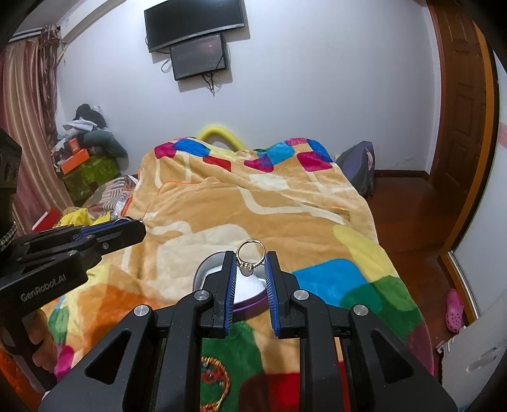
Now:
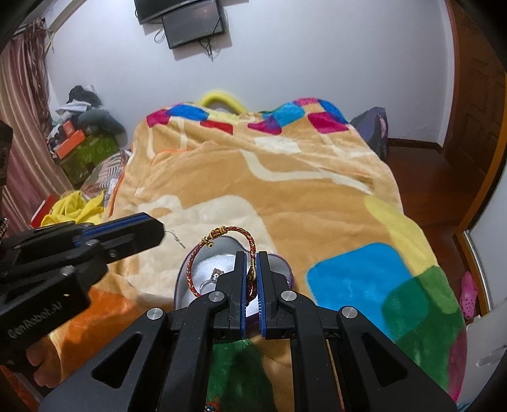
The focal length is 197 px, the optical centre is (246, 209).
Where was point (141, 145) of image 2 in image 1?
[149, 174]
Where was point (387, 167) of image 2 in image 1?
[364, 200]
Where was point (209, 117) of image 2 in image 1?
[210, 153]
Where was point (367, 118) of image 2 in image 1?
[355, 152]
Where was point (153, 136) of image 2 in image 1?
[160, 167]
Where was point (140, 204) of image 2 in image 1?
[155, 227]
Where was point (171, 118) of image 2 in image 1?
[177, 152]
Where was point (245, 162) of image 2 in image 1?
[242, 198]
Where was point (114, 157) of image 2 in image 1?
[118, 180]
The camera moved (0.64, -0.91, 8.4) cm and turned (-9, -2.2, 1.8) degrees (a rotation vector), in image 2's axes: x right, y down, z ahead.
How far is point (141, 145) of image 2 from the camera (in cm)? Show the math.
Match in image 1: (149, 174)
Lens distortion: too large to triangulate
Estimated depth ≈ 55.3 cm
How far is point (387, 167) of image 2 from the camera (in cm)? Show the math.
Match in image 1: (364, 200)
Lens distortion: too large to triangulate
Estimated depth ≈ 37.8 cm
